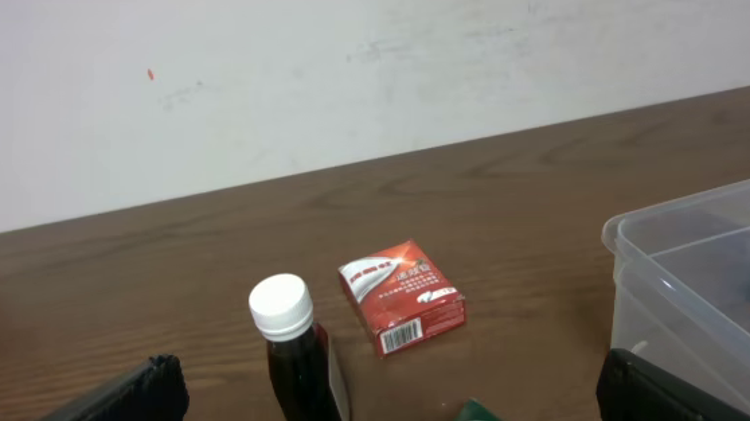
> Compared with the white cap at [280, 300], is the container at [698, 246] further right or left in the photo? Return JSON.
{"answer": "right"}
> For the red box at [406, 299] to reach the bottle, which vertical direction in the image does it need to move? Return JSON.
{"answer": "down"}
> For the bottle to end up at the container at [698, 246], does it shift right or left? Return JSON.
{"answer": "right"}
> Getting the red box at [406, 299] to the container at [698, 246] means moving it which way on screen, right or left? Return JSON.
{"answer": "right"}
